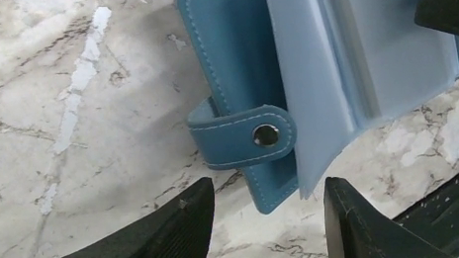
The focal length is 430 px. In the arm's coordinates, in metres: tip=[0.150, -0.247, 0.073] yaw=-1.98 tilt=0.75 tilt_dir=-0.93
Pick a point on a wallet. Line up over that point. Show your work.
Wallet: pixel (319, 57)
Where the gripper would land: (246, 167)
Gap right in the picture ≈ 0.047 m
Gap up in the picture ≈ 0.040 m
Picture right, in the arm's axes = (cos(yaw), sin(yaw)) = (cos(-1.98), sin(-1.98)) = (-0.398, -0.917)
Picture up, in the arm's axes = (-sin(yaw), cos(yaw)) = (0.917, -0.398)
Move = gap right × picture right + gap up × picture up = 0.047 × (-0.398, -0.917) + 0.040 × (0.917, -0.398) = (0.018, -0.059) m
Target = tip + move = (0.150, -0.247) + (0.018, -0.059) = (0.168, -0.306) m
Length of the move = √(0.018² + (-0.059)²) = 0.062 m
Lined up already (within 0.02 m)? 0.062 ≥ 0.02, so no
